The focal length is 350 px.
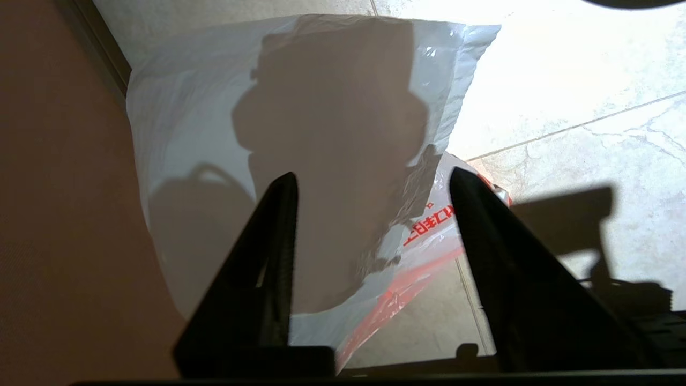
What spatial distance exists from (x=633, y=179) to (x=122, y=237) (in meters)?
0.592

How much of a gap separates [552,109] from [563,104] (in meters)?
0.012

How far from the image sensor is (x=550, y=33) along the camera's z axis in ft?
1.254

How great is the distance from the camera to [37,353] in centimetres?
25.4

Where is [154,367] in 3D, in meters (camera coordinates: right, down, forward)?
(-0.176, 0.158, 0.334)

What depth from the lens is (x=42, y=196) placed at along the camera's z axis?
0.297 m

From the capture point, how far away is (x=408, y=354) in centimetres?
58.6

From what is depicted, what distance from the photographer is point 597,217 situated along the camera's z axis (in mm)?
456

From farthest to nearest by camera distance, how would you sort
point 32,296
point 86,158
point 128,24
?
point 128,24, point 86,158, point 32,296

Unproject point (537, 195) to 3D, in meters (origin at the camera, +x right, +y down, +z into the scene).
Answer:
(0.258, -0.006, 0.455)

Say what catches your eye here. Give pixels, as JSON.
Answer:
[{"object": "new bag", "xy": [321, 107]}]

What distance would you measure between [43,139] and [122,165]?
78 mm

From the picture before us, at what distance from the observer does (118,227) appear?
35.4 cm

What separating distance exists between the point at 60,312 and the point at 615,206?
1.986 feet

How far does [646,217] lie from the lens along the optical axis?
44.9cm

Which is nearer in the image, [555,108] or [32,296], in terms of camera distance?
[32,296]

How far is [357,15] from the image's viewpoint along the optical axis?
15.38 inches

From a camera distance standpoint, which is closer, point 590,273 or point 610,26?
point 610,26
